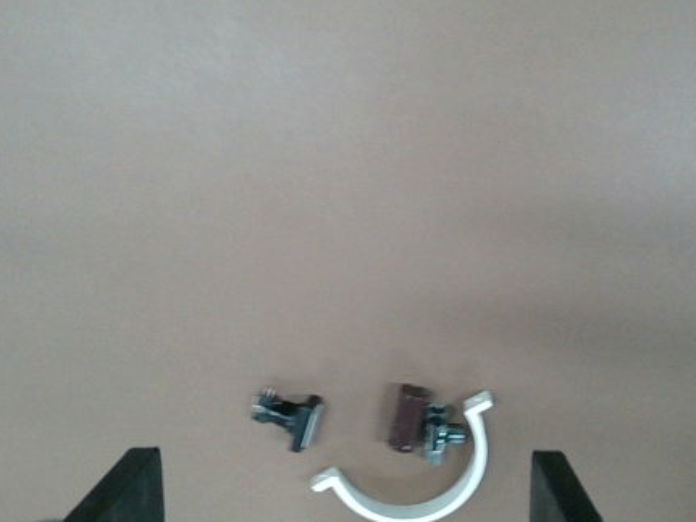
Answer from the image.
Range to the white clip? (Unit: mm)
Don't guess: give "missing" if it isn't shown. 652
